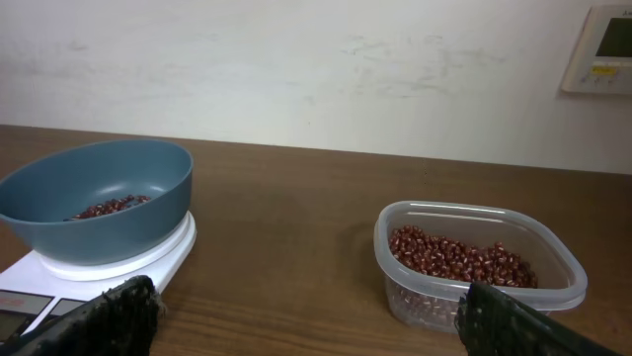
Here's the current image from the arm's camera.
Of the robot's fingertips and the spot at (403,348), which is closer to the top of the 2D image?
the robot's fingertips

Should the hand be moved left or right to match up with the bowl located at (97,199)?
left

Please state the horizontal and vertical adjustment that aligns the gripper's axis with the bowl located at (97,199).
left 25.6 centimetres, then down 10.8 centimetres

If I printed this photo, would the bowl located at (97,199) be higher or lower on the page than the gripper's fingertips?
higher

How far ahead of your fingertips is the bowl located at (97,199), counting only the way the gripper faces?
25.7 centimetres

